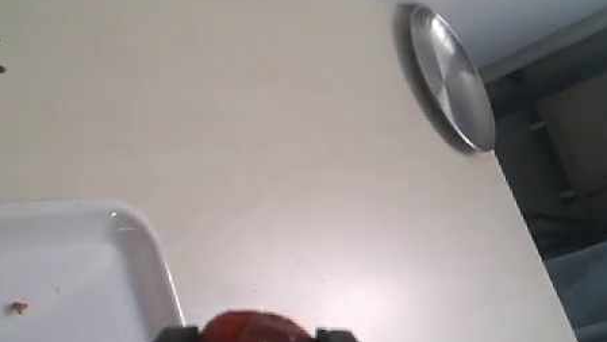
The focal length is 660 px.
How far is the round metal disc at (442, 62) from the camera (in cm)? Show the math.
Real span: about 19.9 cm
Opposite edges: (414, 10), (490, 150)
Span in pixels = sqrt((490 - 414)^2 + (150 - 10)^2) = 159 px
Depth = focal length * real span / span in pixels = 660 * 19.9 / 159 = 82.6 cm
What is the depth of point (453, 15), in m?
0.946
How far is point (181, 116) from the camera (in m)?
0.414
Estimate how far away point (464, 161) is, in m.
0.785
